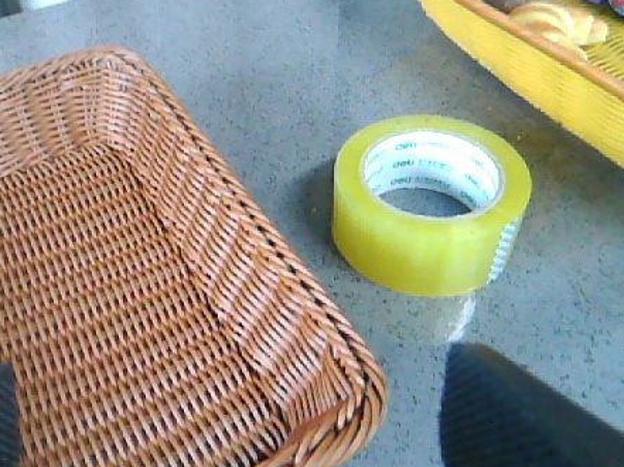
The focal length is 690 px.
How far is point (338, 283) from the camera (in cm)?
41.8
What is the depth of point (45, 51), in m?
0.624
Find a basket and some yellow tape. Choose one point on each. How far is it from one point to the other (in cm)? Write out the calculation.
Basket: at (40, 217), depth ≈ 45.3 cm
Yellow tape: at (411, 252), depth ≈ 38.6 cm
Difference across the image ≈ 22.7 cm
Depth difference = 45.3 − 38.6 = 6.7 cm
Distance = √(difference across the image² + depth difference²) = √(22.7² + 6.7²) = 23.7 cm
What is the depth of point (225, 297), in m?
0.387
